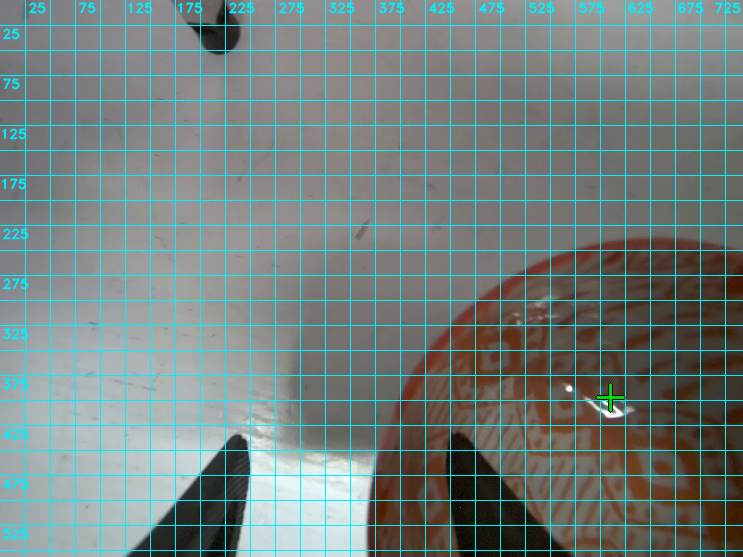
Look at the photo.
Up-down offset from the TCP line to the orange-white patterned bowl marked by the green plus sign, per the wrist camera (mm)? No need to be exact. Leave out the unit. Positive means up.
5

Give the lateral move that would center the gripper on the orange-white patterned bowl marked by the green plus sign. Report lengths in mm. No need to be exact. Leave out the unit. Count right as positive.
87

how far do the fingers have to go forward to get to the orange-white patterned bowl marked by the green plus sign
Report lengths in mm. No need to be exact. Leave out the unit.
13

